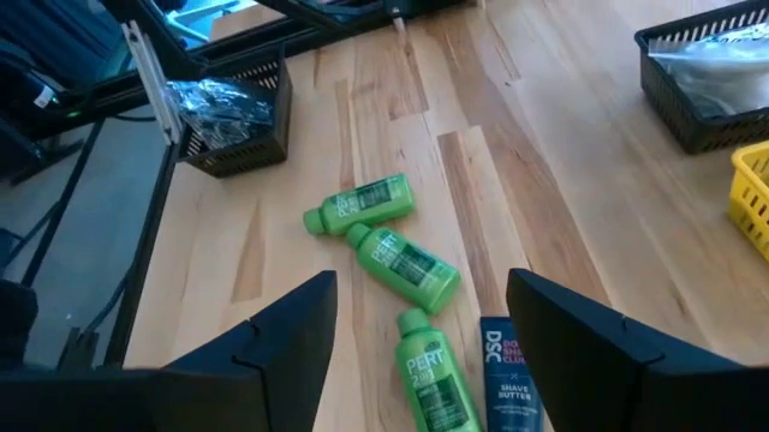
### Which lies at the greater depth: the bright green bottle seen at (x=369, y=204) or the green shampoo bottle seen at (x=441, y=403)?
the bright green bottle

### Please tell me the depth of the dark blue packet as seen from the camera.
9.1 inches

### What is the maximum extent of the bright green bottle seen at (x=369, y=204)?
3.8 inches

